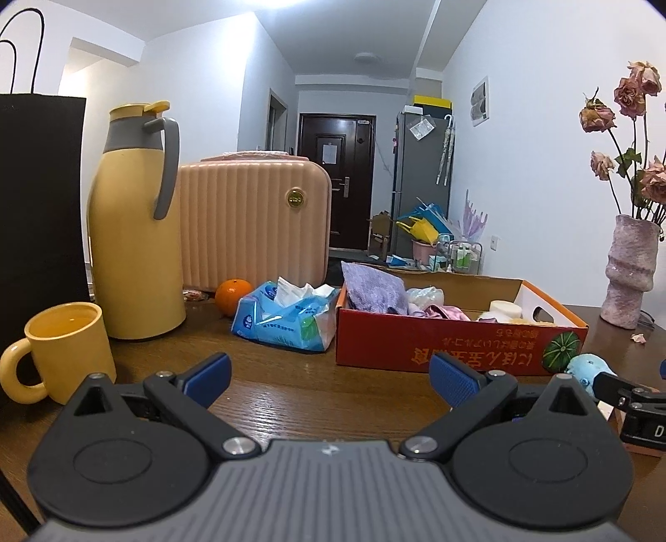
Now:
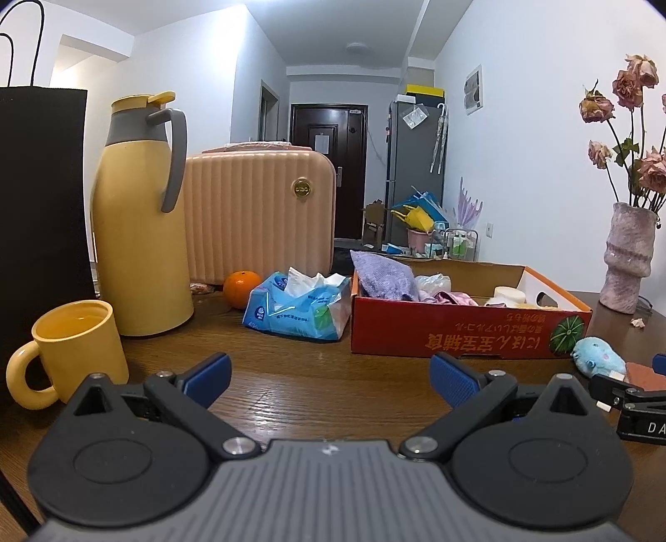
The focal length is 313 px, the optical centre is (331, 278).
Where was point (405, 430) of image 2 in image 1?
hidden
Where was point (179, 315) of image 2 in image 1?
[170, 320]
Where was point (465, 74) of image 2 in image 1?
[472, 86]
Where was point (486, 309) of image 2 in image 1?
[476, 324]
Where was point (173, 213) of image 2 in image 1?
[166, 220]
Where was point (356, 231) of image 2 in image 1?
[363, 241]
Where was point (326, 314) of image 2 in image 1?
[313, 325]
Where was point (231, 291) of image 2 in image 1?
[223, 298]
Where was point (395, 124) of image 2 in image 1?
[402, 134]
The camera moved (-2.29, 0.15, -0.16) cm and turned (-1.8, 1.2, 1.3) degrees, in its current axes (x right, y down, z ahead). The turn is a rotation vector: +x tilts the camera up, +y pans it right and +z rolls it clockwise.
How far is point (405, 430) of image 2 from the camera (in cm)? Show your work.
Same point in image 1: hidden, so can't triangulate
Estimated depth ~ 23.6 cm
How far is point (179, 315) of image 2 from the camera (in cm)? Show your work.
Same point in image 1: (170, 320)
Lens distortion: too large to triangulate
Estimated depth ~ 38.4 cm
